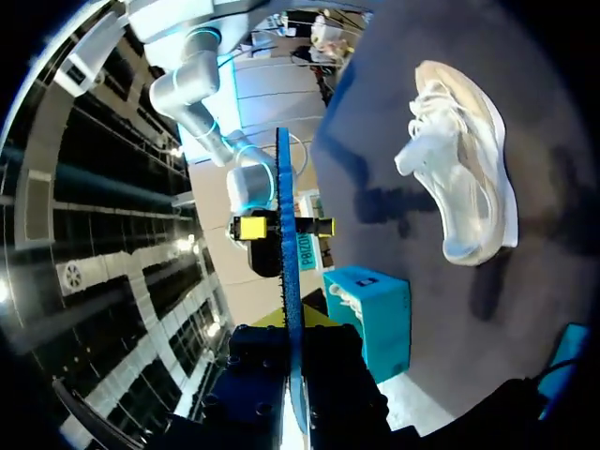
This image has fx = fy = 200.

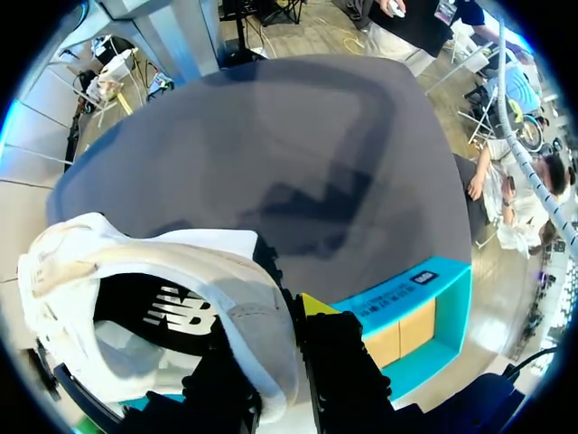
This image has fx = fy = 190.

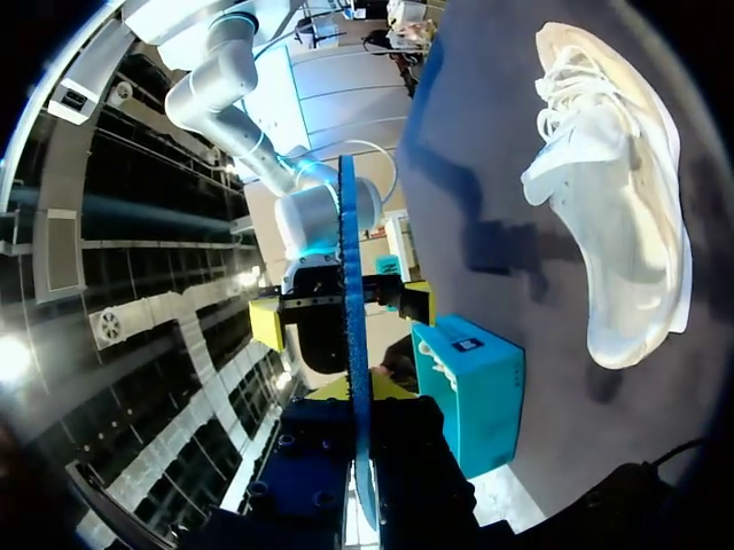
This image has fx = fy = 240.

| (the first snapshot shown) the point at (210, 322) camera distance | 6.097 metres. |
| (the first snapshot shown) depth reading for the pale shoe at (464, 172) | 0.161 metres. |
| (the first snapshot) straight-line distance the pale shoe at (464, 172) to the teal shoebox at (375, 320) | 0.366 metres. |
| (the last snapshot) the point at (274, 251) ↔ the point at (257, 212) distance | 0.412 metres. |
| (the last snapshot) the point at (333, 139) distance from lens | 1.925 metres. |
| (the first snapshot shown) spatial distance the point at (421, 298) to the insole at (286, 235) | 0.437 metres. |
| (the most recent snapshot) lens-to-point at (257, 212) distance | 2.041 metres. |
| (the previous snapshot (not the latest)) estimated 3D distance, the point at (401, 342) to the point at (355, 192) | 0.445 metres. |
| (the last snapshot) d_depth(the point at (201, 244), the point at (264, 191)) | 2.544 metres. |
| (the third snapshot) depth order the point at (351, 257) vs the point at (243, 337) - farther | The point at (243, 337). |
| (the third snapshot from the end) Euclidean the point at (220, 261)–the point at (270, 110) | 1.976 metres. |
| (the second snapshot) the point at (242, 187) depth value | 0.376 metres. |
